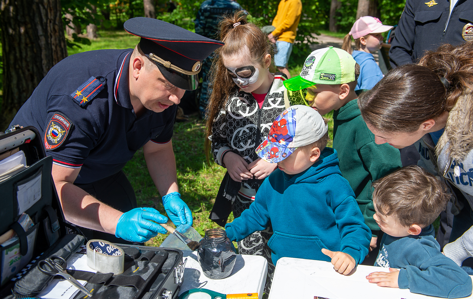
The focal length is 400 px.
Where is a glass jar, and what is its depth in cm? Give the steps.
Position in the image: (216, 254)
Edges: (214, 228), (218, 278)
Size in the image = √((218 - 214)² + (278 - 228)²) = 50 px
Real size ≈ 12.8 cm
Depth = focal length · real size / size in the image = 400 · 12.8 / 50 = 102.4 cm
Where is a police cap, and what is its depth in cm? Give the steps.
Position in the image: (172, 49)
Edges: (128, 20), (200, 68)
Size in the image = √((200 - 128)² + (68 - 20)²) = 87 px
Real size ≈ 25.3 cm
Depth = focal length · real size / size in the image = 400 · 25.3 / 87 = 116.3 cm
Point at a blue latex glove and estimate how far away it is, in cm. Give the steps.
Position in the image: (140, 224)
Edges: (115, 230), (167, 219)
Size in the image = √((167 - 115)² + (230 - 219)²) = 53 px
Real size ≈ 14.8 cm
Depth = focal length · real size / size in the image = 400 · 14.8 / 53 = 111.7 cm
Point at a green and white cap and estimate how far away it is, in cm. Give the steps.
Position in the image: (324, 69)
Edges: (283, 83), (354, 59)
Size in the image = √((354 - 283)² + (83 - 59)²) = 75 px
Real size ≈ 25.3 cm
Depth = focal length · real size / size in the image = 400 · 25.3 / 75 = 134.9 cm
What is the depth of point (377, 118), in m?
1.098
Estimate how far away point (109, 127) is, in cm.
124.6
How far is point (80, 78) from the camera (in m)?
1.199
